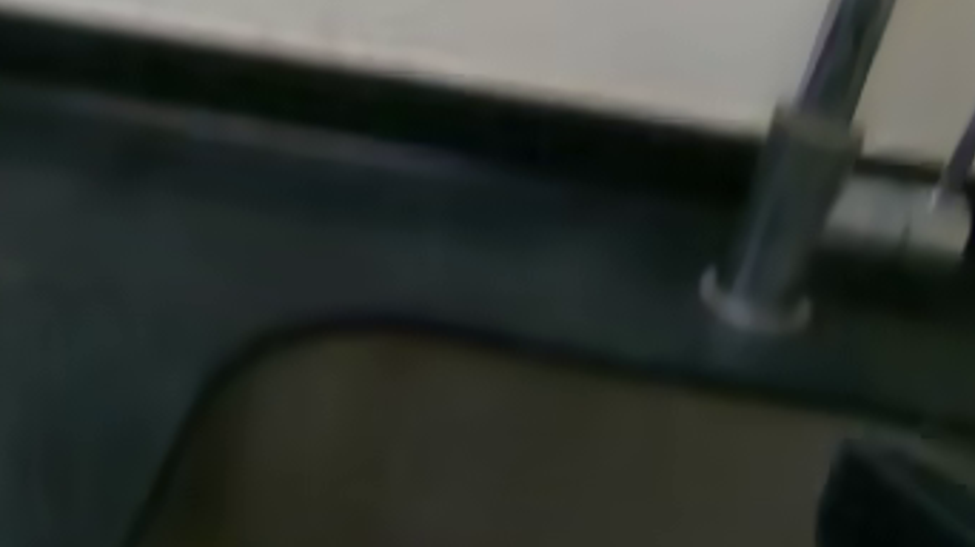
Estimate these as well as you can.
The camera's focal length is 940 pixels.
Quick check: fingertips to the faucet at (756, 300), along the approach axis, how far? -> About 0.256 metres.
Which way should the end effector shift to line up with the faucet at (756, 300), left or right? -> Right.
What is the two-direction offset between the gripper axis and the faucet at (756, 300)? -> Right: 0.163 metres, down: 0.176 metres.
